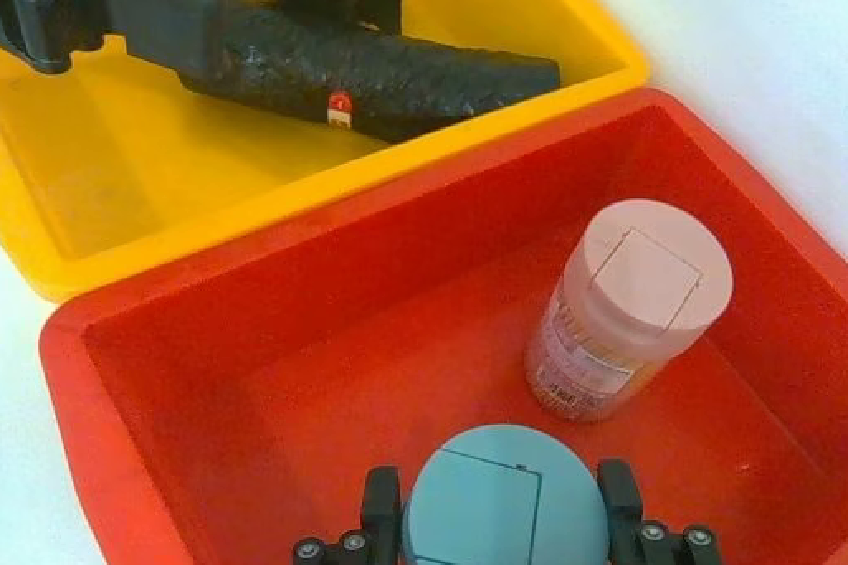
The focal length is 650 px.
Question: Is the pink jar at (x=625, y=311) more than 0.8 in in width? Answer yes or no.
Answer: yes

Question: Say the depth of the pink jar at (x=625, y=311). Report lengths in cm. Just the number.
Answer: 19

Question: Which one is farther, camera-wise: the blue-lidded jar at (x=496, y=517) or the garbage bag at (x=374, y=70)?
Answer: garbage bag

